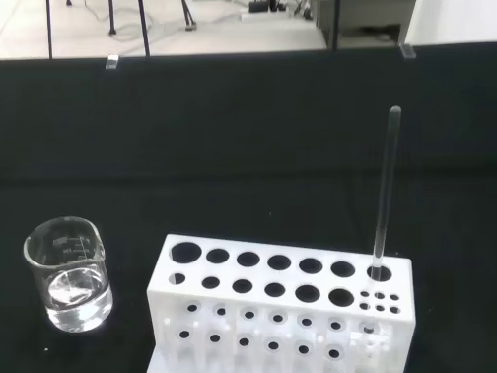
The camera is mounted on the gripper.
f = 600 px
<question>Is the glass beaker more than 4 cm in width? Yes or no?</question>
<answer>Yes</answer>
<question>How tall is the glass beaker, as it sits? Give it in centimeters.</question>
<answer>9.1 cm</answer>
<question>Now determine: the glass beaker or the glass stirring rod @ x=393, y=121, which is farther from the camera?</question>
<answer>The glass beaker</answer>
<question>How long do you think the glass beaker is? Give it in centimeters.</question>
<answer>11.4 cm</answer>
